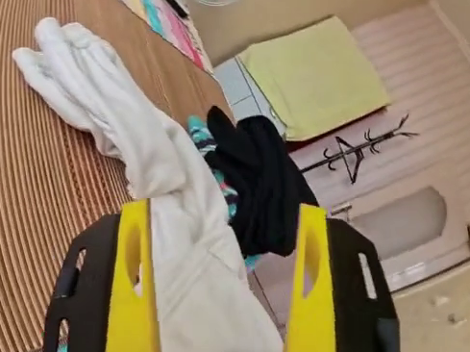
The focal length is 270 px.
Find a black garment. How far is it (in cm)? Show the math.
Location: (254, 161)
Endpoints: (238, 123), (290, 254)
Size in pixels = sqrt((290 - 238)^2 + (254 - 123)^2) = 141 px
Physical size ≈ 41.4 cm
Distance = focal length * physical size / size in pixels = 270 * 41.4 / 141 = 79.3 cm
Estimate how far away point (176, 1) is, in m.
1.251
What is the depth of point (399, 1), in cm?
188.8
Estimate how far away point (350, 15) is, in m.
2.062
